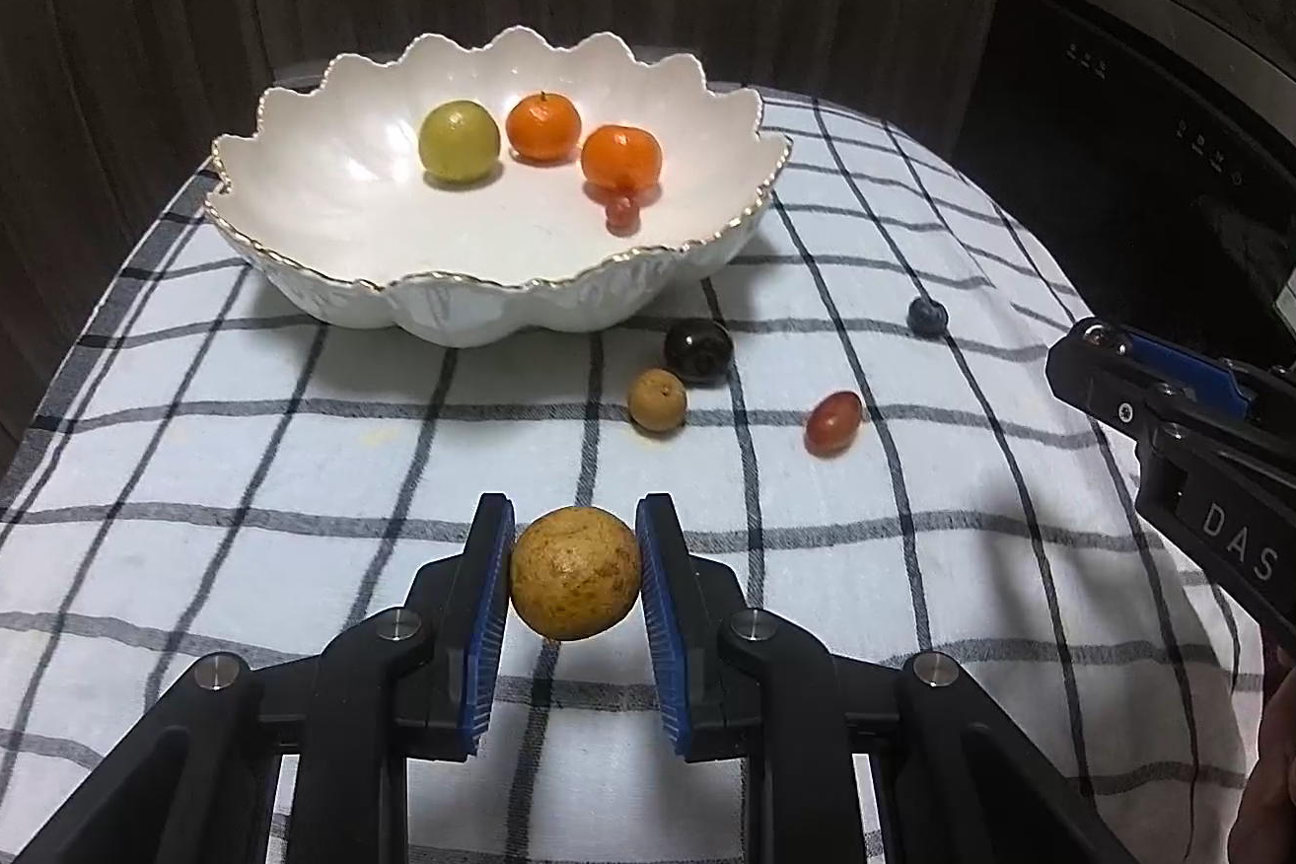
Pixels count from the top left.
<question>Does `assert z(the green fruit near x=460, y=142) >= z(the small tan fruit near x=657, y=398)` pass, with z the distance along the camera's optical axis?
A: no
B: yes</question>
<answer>B</answer>
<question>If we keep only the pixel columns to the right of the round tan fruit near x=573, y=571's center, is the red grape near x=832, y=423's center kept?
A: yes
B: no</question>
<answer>A</answer>
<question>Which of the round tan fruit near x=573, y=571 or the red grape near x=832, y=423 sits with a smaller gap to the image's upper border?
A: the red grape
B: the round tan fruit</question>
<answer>A</answer>
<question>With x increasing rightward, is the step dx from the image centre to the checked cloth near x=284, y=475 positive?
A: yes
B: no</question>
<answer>B</answer>
